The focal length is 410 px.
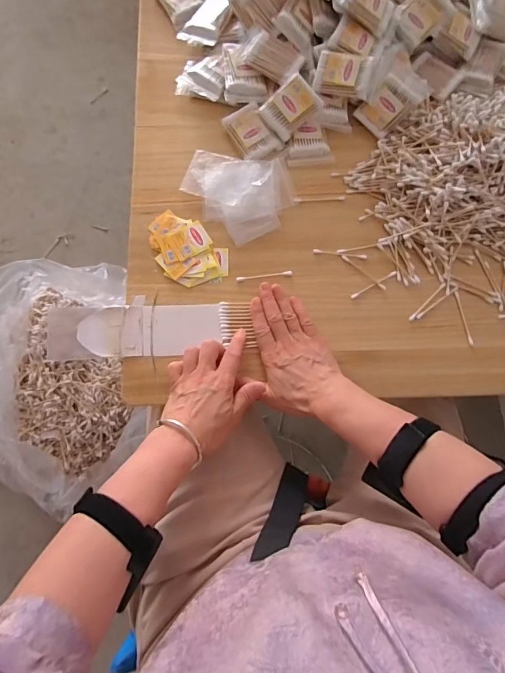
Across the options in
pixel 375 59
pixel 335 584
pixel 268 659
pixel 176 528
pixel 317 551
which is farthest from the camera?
pixel 375 59

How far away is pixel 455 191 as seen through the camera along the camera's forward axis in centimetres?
50.9

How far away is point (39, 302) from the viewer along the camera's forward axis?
84.9 cm

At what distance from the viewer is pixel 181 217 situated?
0.52m

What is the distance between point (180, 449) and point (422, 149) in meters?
0.48

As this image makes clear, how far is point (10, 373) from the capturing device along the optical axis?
811 mm

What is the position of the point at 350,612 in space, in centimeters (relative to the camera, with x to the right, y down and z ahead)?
(5.5, 15.1, 25.6)

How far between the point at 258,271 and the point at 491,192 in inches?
12.31

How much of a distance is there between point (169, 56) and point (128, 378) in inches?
18.11

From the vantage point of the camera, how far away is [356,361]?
50.8cm

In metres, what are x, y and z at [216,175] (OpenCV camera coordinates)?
(-0.047, -0.216, 0.517)

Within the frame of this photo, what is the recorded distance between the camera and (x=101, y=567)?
1.071ft

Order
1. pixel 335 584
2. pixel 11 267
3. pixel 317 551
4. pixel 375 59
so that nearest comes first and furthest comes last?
pixel 335 584 → pixel 317 551 → pixel 375 59 → pixel 11 267

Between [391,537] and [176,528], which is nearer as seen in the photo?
[391,537]

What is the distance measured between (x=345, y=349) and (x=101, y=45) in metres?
1.17

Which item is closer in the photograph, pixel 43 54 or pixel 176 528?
pixel 176 528

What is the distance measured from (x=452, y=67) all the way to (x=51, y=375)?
86.1cm

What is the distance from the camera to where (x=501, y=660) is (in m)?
0.23

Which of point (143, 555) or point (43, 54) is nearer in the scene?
point (143, 555)

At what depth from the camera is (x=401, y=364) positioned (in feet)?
1.66

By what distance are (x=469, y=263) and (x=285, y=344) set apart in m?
0.26

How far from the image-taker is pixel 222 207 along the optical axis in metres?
0.51

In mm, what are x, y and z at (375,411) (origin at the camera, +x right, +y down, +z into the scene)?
(121, 68, 418)
